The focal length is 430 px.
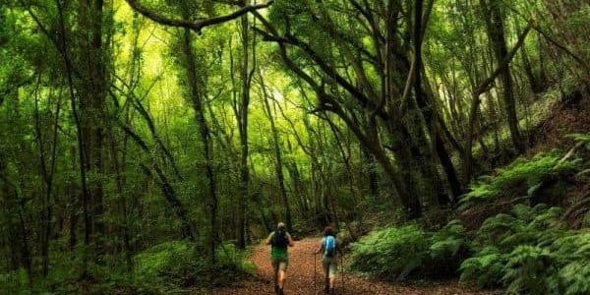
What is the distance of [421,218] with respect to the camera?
13172mm

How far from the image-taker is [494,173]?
1395 cm

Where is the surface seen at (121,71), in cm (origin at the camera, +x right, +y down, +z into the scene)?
(-801, -352, 2006)

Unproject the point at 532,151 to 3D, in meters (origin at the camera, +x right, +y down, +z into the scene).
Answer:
(7.29, 0.14, 13.34)

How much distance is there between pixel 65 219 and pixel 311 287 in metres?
13.9

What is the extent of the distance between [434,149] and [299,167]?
20.8 metres

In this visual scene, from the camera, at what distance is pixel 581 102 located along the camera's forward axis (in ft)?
43.8

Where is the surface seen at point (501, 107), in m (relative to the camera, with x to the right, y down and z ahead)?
(8.72, -1.68, 18.31)

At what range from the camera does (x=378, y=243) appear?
40.2ft

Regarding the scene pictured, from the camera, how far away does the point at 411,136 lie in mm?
14258

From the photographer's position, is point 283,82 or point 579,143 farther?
point 283,82

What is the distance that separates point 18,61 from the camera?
10.2 meters

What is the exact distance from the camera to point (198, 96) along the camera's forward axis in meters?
12.0

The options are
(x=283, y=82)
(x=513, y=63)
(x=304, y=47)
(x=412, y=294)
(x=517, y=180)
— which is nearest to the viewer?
(x=412, y=294)

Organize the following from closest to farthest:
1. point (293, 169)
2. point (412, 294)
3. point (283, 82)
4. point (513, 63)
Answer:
point (412, 294) < point (513, 63) < point (283, 82) < point (293, 169)

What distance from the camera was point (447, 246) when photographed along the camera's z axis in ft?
32.9

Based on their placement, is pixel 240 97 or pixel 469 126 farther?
pixel 240 97

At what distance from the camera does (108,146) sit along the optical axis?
35.5 feet

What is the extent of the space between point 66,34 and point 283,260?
6.87m

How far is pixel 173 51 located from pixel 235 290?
7.52 metres

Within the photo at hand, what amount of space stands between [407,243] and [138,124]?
569 inches

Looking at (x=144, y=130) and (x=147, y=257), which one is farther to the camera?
(x=144, y=130)

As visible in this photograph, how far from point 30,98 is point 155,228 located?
5671 millimetres
